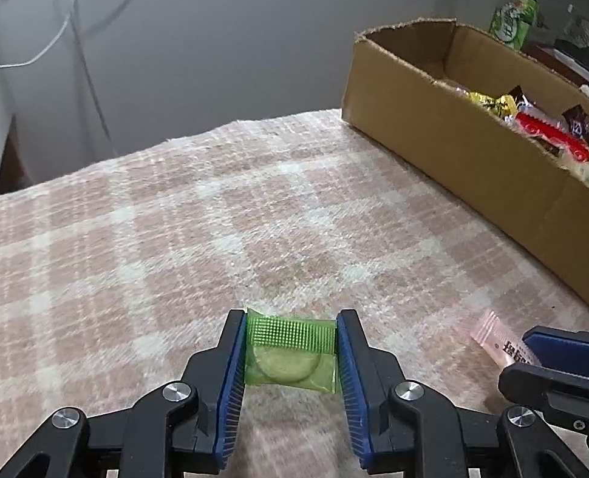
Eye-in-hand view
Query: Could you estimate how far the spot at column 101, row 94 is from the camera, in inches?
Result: about 20.9 inches
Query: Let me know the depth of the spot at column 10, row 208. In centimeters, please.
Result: about 17.2 centimeters
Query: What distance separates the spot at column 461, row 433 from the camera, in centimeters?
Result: about 6.5 centimeters
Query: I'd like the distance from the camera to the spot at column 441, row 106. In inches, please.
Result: about 7.3 inches
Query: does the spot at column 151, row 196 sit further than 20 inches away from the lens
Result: no
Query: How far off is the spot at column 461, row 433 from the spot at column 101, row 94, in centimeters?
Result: about 65.2 centimeters
